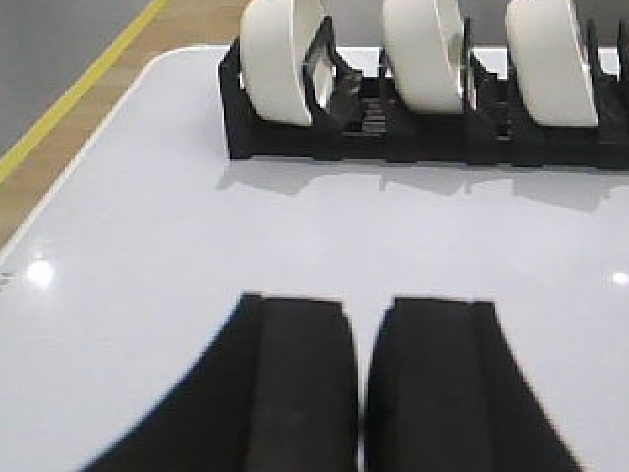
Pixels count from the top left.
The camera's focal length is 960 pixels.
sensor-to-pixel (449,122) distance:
28 inches
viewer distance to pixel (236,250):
26 inches
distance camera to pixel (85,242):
26 inches
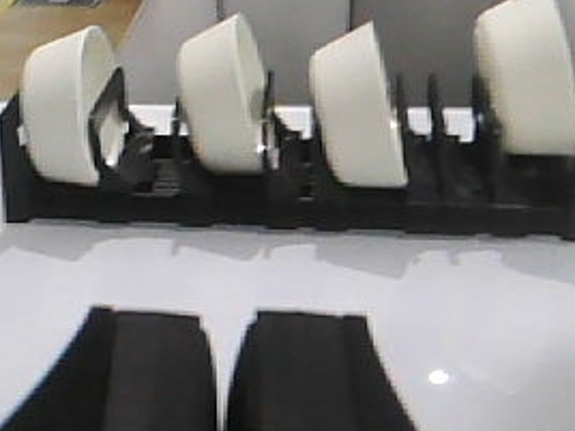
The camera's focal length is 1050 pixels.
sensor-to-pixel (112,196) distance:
29 inches
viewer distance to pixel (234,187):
29 inches
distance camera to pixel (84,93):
28 inches
